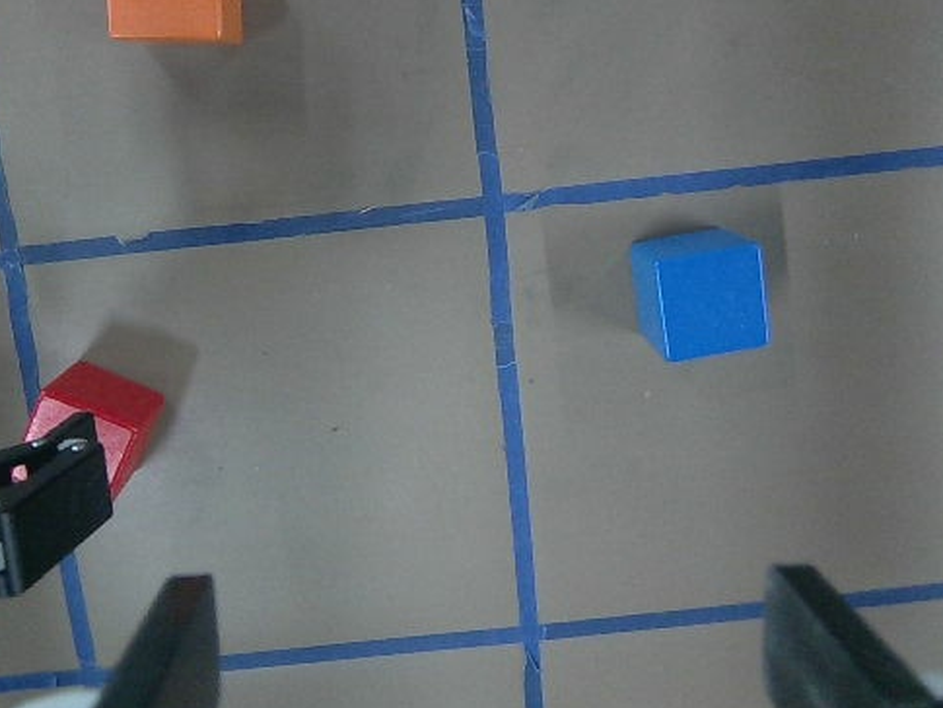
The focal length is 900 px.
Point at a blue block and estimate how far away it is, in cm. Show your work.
Pixel: (700, 304)
Edge pixels: (691, 234), (711, 355)
Size in pixels = √((711 − 691)² + (355 − 234)²) = 123 px
Real size ≈ 5.8 cm
Depth = focal length × real size ÷ size in pixels = 900 × 5.8 ÷ 123 = 42.4 cm
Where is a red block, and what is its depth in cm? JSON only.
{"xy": [127, 409], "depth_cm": 43.9}
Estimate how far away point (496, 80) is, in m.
0.442
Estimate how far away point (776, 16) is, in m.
0.436
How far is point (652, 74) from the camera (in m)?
0.441
